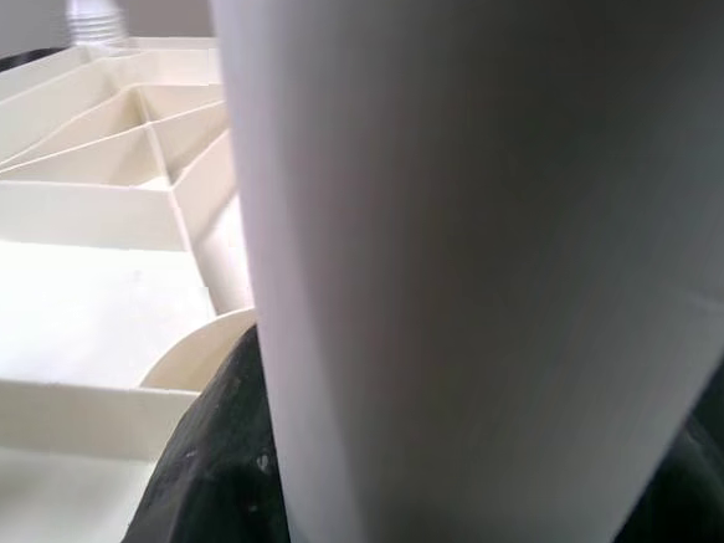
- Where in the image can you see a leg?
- (468, 242)
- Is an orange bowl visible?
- no
